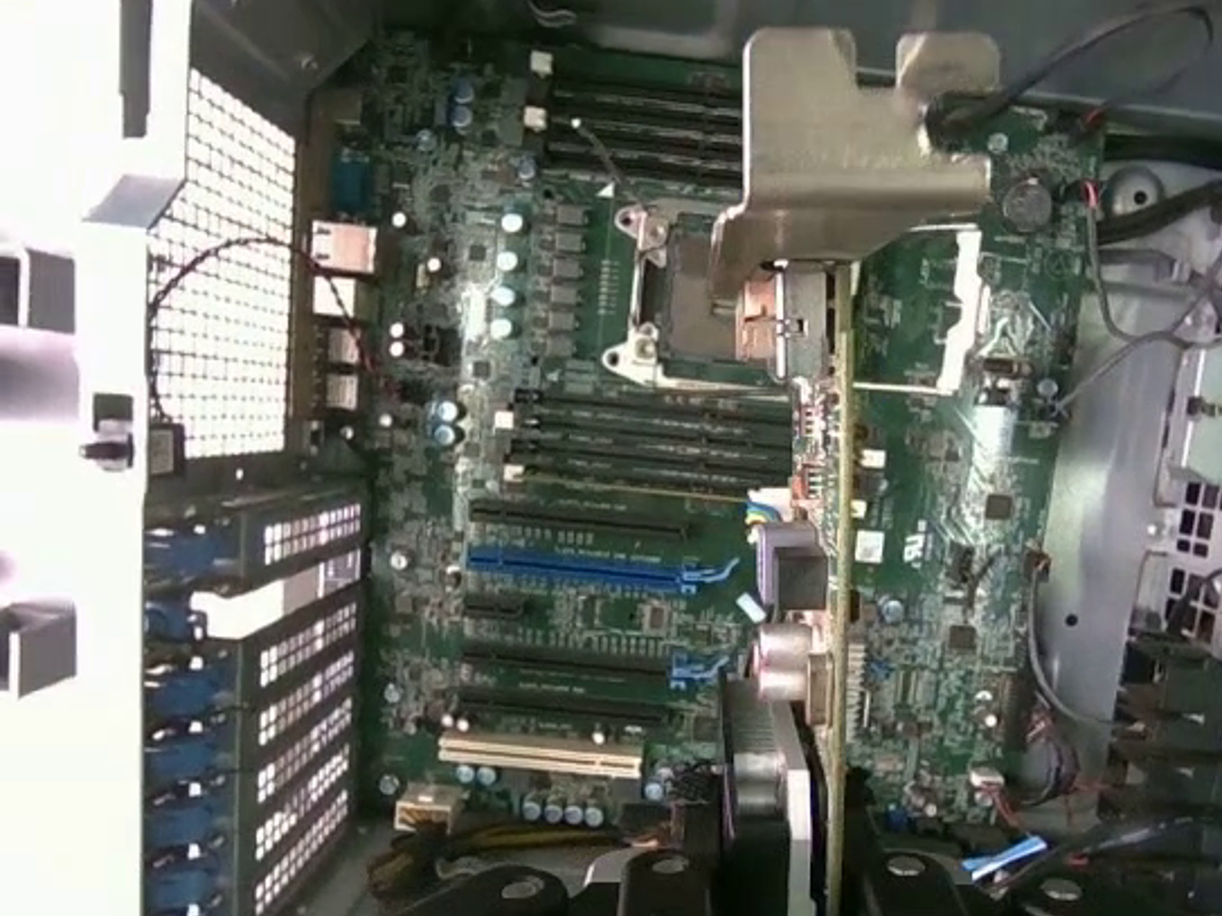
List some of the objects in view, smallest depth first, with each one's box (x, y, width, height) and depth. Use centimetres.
black cable: [1026, 558, 106, 173], 35.0 cm
green motherboard: [335, 34, 765, 792], 36.6 cm
black cable: [1013, 725, 67, 85], 39.3 cm

